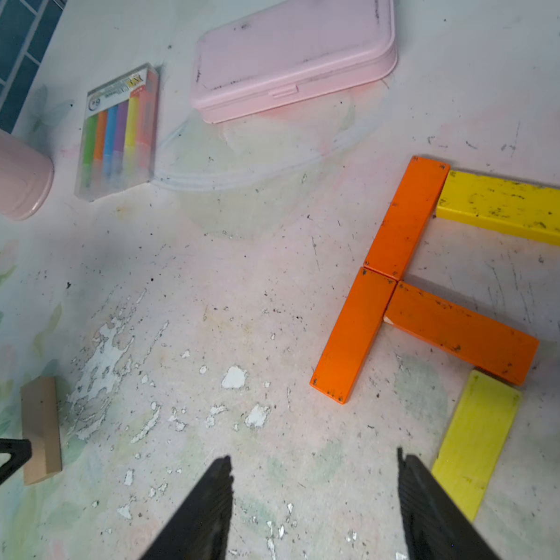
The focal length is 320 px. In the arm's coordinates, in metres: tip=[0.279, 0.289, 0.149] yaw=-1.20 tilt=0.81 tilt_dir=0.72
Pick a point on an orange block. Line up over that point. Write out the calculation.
Orange block: at (461, 332)
Spot straight below the gripper: (375, 425)
Gap right in the image ≈ 0.059 m
Gap up in the image ≈ 0.056 m
Image right, in the arm's axes = (cos(yaw), sin(yaw)) = (cos(-1.20), sin(-1.20)) = (0.362, -0.932)
Image up, in the arm's axes = (-sin(yaw), cos(yaw)) = (0.932, 0.362)
Move = gap right × image right + gap up × image up = 0.059 × (0.362, -0.932) + 0.056 × (0.932, 0.362) = (0.074, -0.035) m
Goal = tip + move = (0.279, 0.289) + (0.074, -0.035) = (0.353, 0.254) m
Length of the move = √(0.074² + (-0.035)²) = 0.082 m
Lined up before the move (within 0.02 m)? 0.082 ≥ 0.02, so no
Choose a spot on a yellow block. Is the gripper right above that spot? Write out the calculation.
Yellow block: at (519, 208)
Spot straight below the gripper: (375, 425)
Gap right in the image ≈ 0.103 m
Gap up in the image ≈ 0.130 m
Image right, in the arm's axes = (cos(yaw), sin(yaw)) = (cos(-1.20), sin(-1.20)) = (0.362, -0.932)
Image up, in the arm's axes = (-sin(yaw), cos(yaw)) = (0.932, 0.362)
Move = gap right × image right + gap up × image up = 0.103 × (0.362, -0.932) + 0.130 × (0.932, 0.362) = (0.158, -0.049) m
Goal = tip + move = (0.279, 0.289) + (0.158, -0.049) = (0.437, 0.240) m
Length of the move = √(0.158² + (-0.049)²) = 0.165 m
Lined up (within 0.02 m)? 0.165 ≥ 0.02, so no
